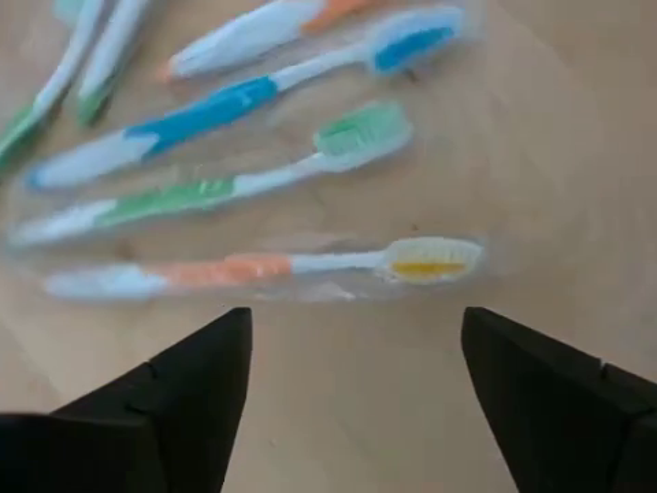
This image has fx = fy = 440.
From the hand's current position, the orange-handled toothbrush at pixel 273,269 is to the left.
